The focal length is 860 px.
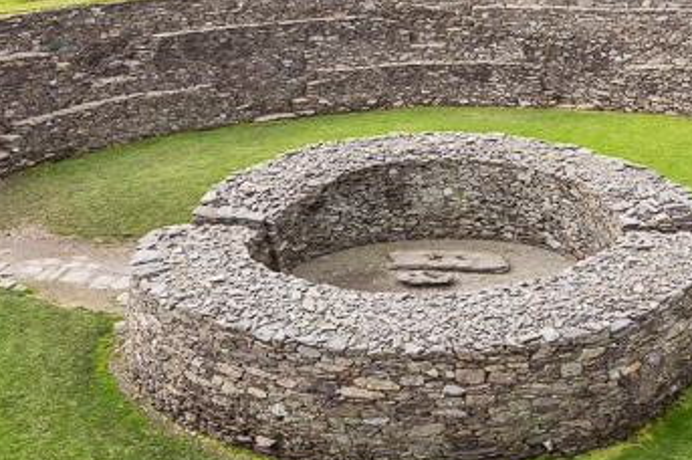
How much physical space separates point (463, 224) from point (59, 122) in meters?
12.5

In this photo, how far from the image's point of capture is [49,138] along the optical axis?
24.0 metres

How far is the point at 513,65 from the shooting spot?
26838mm

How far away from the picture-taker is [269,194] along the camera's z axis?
15.9 meters

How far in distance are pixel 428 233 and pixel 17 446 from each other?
338 inches

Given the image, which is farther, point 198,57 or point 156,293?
point 198,57

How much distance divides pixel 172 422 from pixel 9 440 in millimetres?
2070

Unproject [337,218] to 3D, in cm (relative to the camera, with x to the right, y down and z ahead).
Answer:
(-13, -23, 1695)

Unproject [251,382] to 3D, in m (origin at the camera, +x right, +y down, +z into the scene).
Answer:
(-1.15, 1.89, 11.11)

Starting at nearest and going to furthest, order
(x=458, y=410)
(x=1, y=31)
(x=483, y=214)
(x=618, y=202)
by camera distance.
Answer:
(x=458, y=410) < (x=618, y=202) < (x=483, y=214) < (x=1, y=31)

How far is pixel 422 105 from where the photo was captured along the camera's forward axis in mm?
27360

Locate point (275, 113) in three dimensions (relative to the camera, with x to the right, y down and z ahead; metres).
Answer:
(-2.17, -3.65, 27.25)

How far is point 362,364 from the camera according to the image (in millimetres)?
10406

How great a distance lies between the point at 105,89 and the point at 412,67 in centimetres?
923

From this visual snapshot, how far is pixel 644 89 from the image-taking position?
25.2m

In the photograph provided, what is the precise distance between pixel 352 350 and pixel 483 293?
219cm

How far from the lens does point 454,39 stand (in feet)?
90.4

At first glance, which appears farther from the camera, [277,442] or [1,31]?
[1,31]

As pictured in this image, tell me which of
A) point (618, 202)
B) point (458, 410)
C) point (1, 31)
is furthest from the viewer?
point (1, 31)

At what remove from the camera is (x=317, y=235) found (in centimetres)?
1669

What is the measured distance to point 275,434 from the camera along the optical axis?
1113 cm

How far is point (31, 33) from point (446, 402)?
732 inches

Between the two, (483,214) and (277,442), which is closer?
(277,442)
